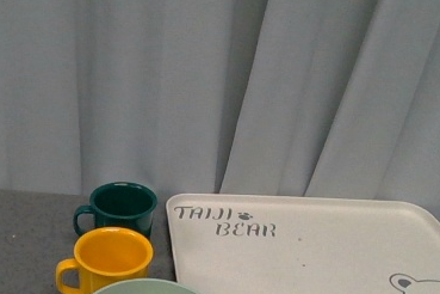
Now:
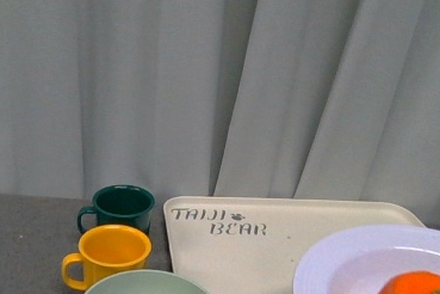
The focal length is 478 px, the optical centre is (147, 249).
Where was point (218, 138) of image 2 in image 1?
[226, 132]
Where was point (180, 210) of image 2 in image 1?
[184, 209]
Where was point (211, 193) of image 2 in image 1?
[217, 190]
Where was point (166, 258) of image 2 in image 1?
[169, 262]
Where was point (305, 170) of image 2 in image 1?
[318, 167]
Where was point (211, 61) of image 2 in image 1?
[220, 49]
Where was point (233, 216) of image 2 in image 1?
[240, 216]
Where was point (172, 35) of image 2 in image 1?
[177, 20]
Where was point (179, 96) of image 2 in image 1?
[184, 86]
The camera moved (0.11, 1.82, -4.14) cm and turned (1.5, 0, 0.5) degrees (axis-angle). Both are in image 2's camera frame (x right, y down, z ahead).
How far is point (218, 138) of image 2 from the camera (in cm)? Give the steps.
In image 1: (226, 132)
Lens distortion: small
With the camera's turn undone = (226, 132) rotated by (-1.5, 0, -0.5) degrees = (225, 145)
Parallax in x = 225 - 218 = 7 px, too small to triangulate
Depth ≈ 67.7 cm
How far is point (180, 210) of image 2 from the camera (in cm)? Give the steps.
In image 1: (184, 209)
Lens distortion: small
With the camera's turn undone = (184, 209) rotated by (-1.5, 0, -0.5) degrees = (184, 221)
Parallax in y = 221 - 210 = 11 px
Pixels from centre = 221 - 249 = -28 px
Depth = (focal length × move down - pixels from centre × move ahead) / parallax = (478 × 1.82 - (-28) × (-4.14)) / 11 = (869.96 - 115.92) / 11 = 754.04 / 11 = 68.5 cm
